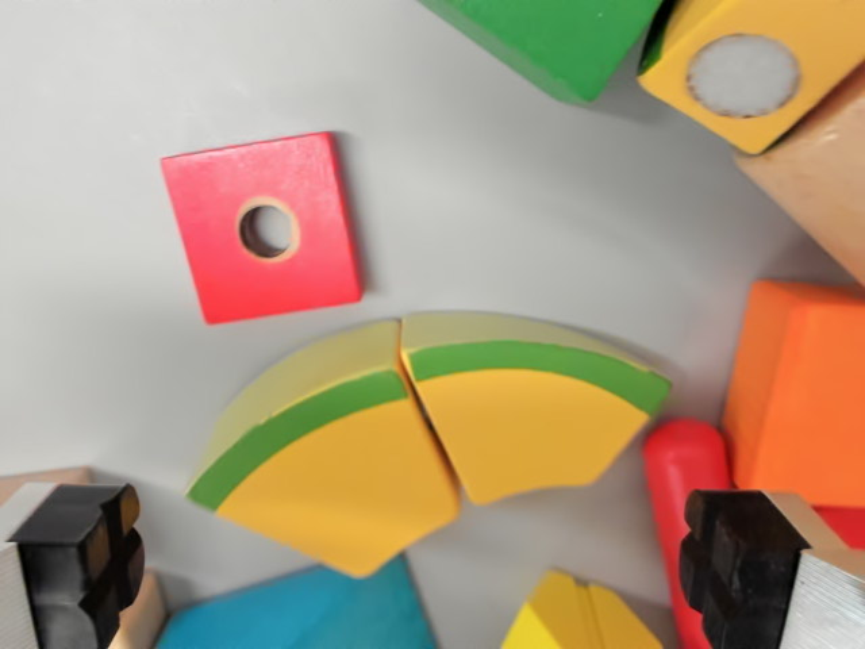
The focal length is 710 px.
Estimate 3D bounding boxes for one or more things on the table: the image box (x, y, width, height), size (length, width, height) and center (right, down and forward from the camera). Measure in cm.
1. yellow block with hole: [188, 322, 272, 254], [4.6, 4.6, 2.6], [-2.1, 2.9, 15.2] cm
2. yellow block: [199, 320, 201, 156], [4.5, 0.8, 2.2], [-2.8, 1.2, 14.9] cm
3. yellow block with hole: [403, 312, 267, 192], [5.3, 3.7, 2.1], [2.1, 1.6, 15.2] cm
4. yellow block: [416, 369, 233, 135], [4.5, 2.9, 2.0], [2.1, 2.0, 15.3] cm

